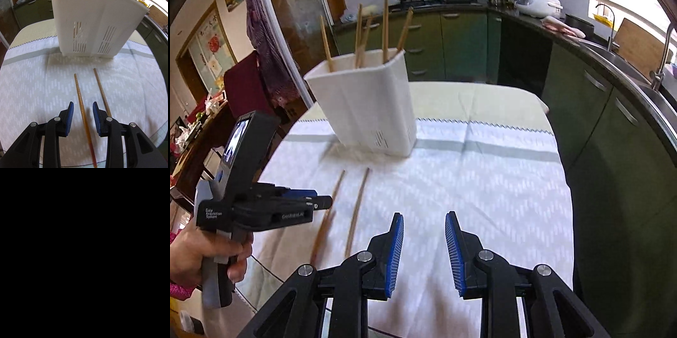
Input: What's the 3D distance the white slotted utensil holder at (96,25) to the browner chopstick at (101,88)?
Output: approx 119mm
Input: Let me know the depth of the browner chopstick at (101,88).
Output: It's about 164mm away.
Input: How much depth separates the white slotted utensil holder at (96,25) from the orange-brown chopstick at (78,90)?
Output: It's 59mm deeper.
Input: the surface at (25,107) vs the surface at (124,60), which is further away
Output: The farther one is the surface at (124,60).
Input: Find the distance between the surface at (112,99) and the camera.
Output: About 159mm from the camera.
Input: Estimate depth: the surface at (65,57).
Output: The surface at (65,57) sits about 178mm away.
